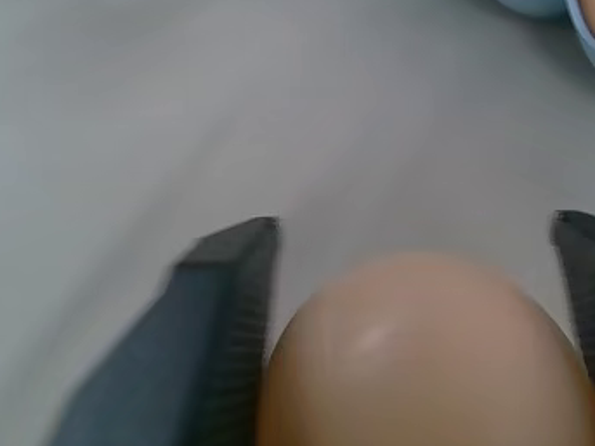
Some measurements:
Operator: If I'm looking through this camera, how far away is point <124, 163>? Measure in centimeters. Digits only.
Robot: 15.9
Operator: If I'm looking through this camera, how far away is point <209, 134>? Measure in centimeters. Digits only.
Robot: 16.3
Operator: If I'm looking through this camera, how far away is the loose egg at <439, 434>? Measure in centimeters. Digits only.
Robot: 7.0
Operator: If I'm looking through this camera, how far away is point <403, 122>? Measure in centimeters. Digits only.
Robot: 15.6
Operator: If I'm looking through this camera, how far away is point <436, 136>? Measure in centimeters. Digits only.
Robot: 15.2
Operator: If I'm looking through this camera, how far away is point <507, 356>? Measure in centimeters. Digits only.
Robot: 7.4
